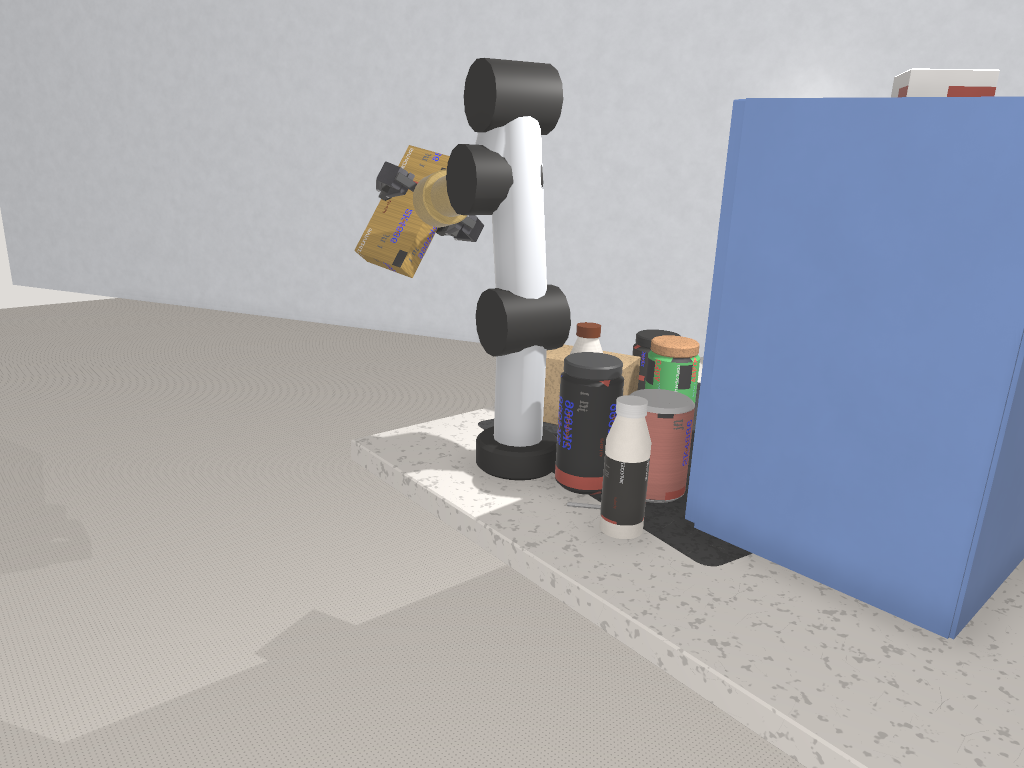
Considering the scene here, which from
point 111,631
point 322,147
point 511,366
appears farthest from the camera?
point 322,147

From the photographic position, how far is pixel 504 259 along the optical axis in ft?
2.782

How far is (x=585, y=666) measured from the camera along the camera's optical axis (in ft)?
5.126

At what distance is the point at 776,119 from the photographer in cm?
65.6

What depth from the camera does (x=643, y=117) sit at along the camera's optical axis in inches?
133.34

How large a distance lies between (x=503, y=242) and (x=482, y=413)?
0.326 metres

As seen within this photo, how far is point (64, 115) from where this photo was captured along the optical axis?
4.390 meters

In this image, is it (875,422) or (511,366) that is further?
(511,366)

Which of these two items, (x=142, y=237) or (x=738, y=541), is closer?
(x=738, y=541)

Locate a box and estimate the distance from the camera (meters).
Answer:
[399, 221], 1.101 meters

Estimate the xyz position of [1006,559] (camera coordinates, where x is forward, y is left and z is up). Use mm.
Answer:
(703, -448, -159)

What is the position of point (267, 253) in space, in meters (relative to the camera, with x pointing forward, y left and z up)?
(4.207, 1.325, 0.707)

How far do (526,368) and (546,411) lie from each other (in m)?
0.210

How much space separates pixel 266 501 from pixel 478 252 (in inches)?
77.16

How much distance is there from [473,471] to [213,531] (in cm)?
136.1

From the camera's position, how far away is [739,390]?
2.399 feet

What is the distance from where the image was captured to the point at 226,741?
1.338m

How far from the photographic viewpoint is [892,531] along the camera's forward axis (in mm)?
650
